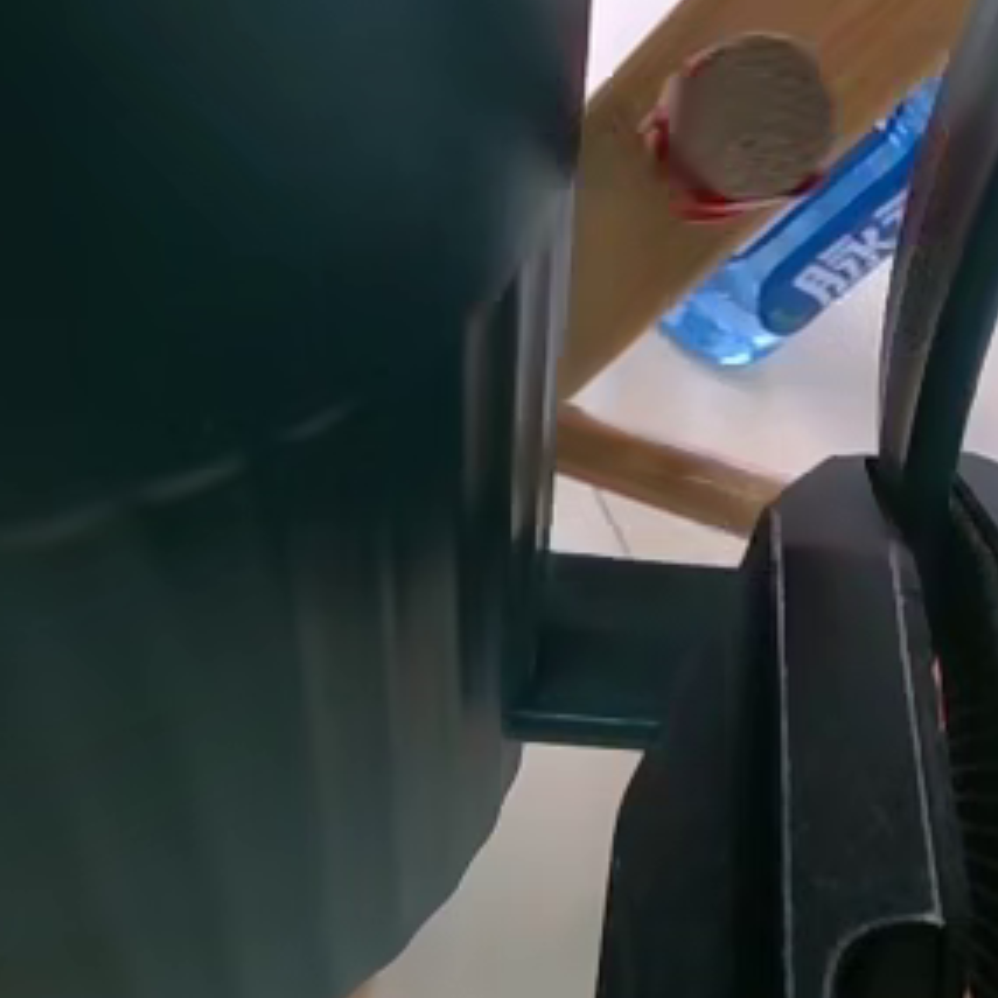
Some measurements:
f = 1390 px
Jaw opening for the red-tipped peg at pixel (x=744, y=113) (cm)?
1.9 centimeters
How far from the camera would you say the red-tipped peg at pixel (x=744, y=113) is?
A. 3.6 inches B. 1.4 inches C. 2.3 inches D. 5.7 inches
D. 5.7 inches
